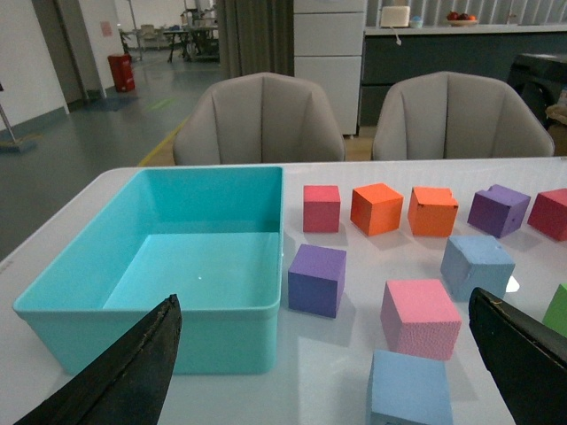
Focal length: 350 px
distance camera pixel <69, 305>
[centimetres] It's about 38.2 cm away.
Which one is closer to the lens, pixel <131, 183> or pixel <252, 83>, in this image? Pretty sure it's pixel <131, 183>.
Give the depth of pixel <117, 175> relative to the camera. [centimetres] Roughly 83.1 cm from the viewpoint.
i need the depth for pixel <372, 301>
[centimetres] Roughly 44.9 cm from the viewpoint.
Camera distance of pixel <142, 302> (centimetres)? Its depth is about 45.5 cm.
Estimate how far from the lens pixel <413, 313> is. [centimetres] Pixel <413, 313> sits about 34.2 cm away.
